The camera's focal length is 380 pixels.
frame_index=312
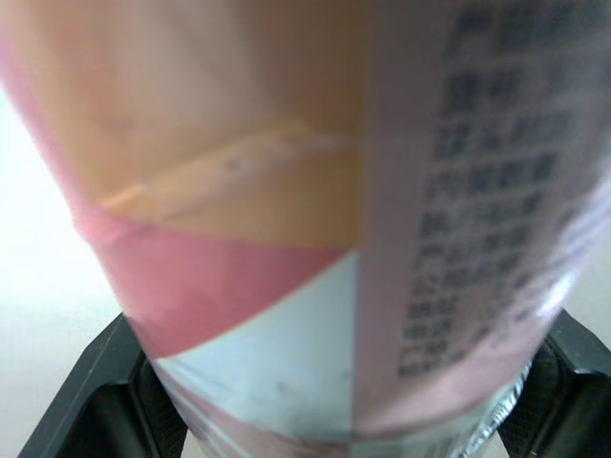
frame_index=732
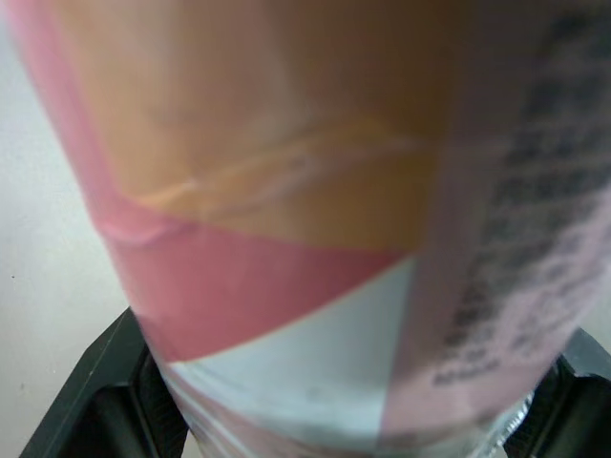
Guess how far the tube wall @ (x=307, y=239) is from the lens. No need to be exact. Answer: ~45 mm.
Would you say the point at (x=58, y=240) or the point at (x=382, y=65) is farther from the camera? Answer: The point at (x=58, y=240).
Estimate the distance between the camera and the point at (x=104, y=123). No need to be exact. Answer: ~53 mm.
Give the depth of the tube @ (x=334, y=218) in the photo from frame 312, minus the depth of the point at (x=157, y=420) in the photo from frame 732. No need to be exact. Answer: -23 mm.
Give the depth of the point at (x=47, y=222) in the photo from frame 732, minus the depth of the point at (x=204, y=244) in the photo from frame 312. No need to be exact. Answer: 77 mm.
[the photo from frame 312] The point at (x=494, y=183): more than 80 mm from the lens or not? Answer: No.
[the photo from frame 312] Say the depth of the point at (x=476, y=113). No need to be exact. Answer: ~41 mm.
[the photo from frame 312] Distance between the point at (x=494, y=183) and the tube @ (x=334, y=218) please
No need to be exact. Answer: ~20 mm.
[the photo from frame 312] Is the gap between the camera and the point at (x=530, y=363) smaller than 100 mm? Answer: Yes.
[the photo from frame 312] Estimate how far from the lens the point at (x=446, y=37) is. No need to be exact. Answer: ~37 mm.
